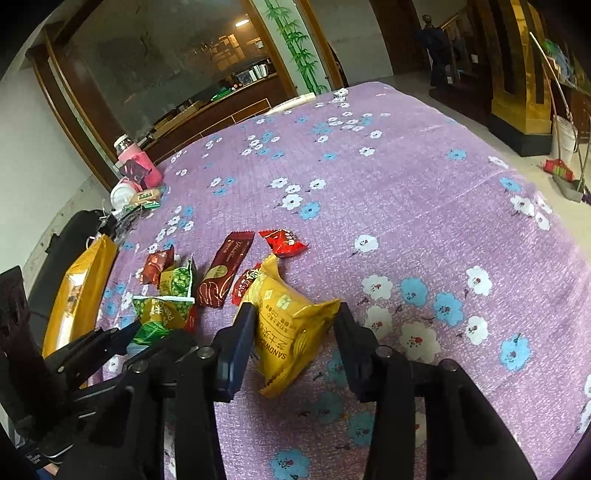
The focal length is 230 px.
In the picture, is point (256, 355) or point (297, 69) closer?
point (256, 355)

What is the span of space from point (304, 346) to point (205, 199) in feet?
0.95

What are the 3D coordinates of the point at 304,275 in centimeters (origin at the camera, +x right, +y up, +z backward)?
(0.7, -2.0, -17.1)

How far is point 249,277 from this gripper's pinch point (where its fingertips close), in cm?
5.3

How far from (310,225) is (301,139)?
209 millimetres

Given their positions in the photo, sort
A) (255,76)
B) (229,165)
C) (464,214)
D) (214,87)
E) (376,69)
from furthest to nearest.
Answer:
1. (376,69)
2. (214,87)
3. (255,76)
4. (229,165)
5. (464,214)

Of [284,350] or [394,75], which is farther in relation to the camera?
[394,75]

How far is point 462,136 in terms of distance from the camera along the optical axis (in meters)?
0.20

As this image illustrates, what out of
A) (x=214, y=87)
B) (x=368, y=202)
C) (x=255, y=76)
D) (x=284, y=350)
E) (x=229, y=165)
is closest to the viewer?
(x=284, y=350)

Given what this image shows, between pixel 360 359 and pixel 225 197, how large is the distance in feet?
0.93

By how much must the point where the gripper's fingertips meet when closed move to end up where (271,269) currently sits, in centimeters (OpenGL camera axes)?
(-1.7, 2.3, -2.2)

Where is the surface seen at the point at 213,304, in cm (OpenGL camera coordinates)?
(-6.8, -4.6, -17.6)

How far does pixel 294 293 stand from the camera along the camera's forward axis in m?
0.13

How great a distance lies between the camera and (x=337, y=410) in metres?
0.10

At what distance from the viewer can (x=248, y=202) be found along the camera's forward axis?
0.890 ft

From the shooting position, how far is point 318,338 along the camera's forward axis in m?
0.12

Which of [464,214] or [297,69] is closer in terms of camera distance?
[464,214]

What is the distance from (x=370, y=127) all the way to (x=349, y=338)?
12.02 inches

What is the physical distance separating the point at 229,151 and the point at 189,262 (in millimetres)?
325

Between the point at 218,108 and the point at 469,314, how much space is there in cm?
126.8

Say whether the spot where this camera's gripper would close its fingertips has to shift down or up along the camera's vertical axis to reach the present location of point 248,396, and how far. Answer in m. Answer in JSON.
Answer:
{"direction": "down", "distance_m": 0.058}

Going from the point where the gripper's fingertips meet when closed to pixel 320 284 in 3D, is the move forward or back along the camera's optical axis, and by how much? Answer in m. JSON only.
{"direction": "forward", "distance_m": 0.031}

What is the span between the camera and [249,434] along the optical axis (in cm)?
10.3

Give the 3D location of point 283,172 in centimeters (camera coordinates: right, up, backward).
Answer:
(-1.5, 10.1, -28.9)

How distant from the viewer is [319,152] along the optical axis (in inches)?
11.42

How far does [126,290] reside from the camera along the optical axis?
0.835 feet

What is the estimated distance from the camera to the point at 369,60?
2879mm
